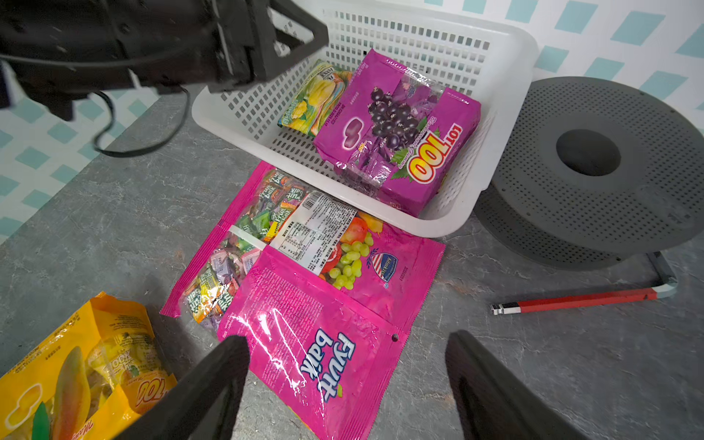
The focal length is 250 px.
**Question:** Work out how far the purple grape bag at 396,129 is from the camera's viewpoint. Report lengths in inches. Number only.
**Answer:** 11.2

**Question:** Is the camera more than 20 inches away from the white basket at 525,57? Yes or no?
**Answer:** No

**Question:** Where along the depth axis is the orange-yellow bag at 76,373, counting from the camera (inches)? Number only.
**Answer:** 9.7

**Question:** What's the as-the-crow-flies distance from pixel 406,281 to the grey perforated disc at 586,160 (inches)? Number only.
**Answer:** 9.4

